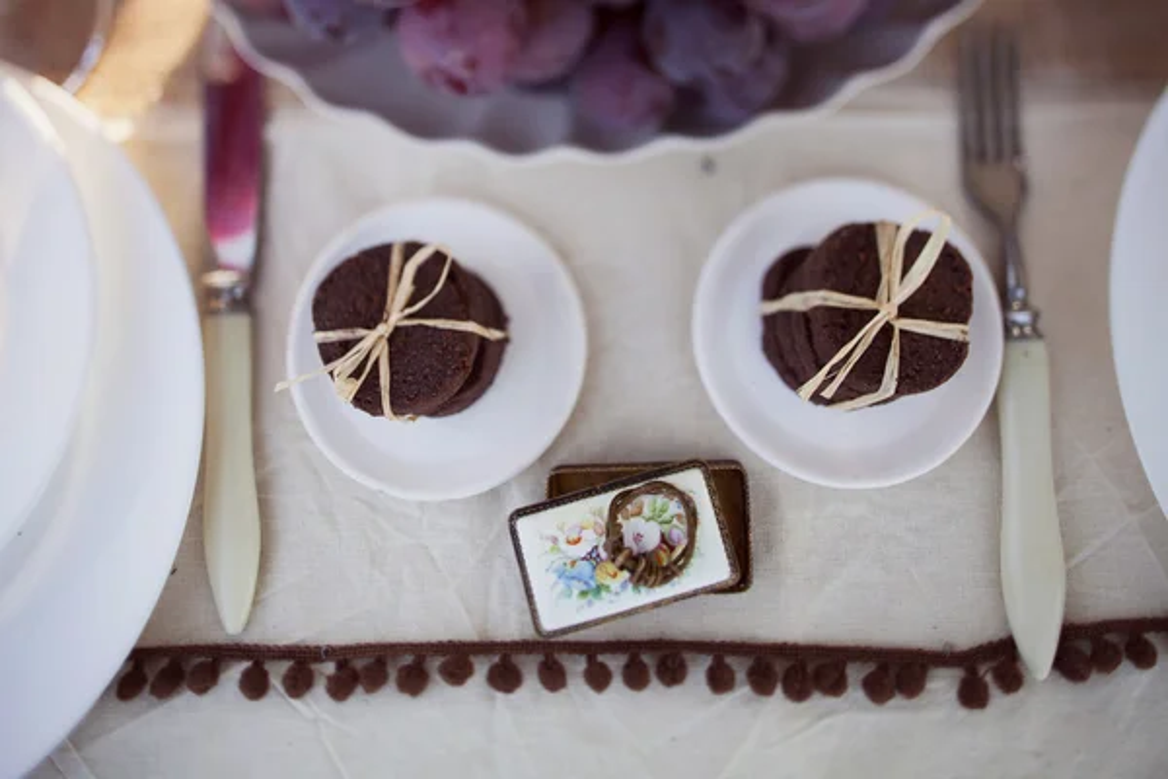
Question: Could you tell me the width of the round white plate seen at 814,425? Measure in inches. No need to be exact.
Answer: It's about 4 inches across.

Question: How far does the fork extend at its longest? Measure in inches. No need to be exact.
Answer: It's about 8 inches long.

Question: how long is the butter knife seen at 232,324 actually, not in the image
Measure in inches. No need to be exact.
Answer: I'd put the butter knife seen at 232,324 at 7 inches.

